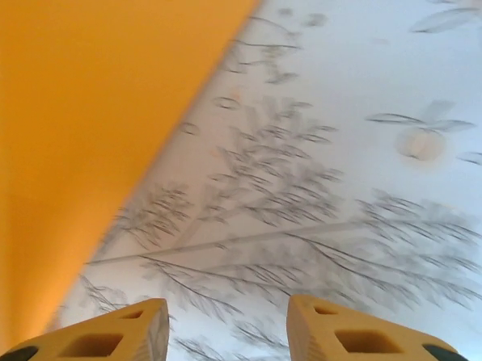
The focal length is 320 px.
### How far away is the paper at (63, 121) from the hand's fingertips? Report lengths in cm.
9.4

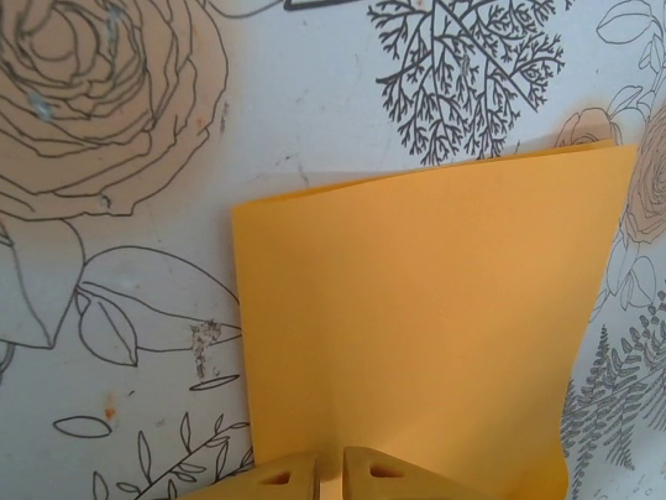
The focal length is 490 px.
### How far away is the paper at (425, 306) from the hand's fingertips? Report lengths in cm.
3.7

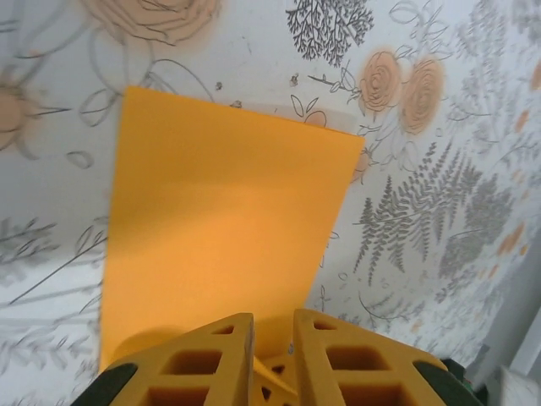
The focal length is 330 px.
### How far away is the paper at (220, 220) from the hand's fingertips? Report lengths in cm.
4.6

